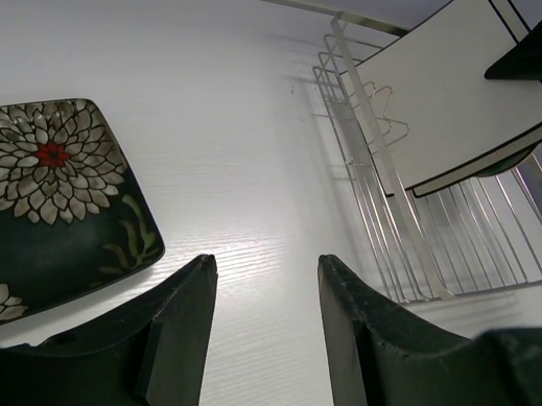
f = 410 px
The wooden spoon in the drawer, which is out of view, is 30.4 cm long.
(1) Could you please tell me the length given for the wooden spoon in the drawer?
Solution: 30.4 cm
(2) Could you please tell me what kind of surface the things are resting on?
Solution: They are resting on a plain, smooth, pale surface that looks white or light grey.
(3) Guess how far the spot at pixel 455,281 is from the lens. In inches, please.
Solution: 22.0 inches
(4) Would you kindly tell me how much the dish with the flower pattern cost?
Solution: I'm sorry, but I can't tell its price from the photo.
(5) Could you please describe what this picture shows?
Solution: Two black gripper fingers point over a pale surface, with a dark flower-patterned dish on the left and a white wire rack holding a pale, flat item on the right.
(6) Depth of the rack located at 467,243 from the viewer in inches?
Solution: 24.0 inches
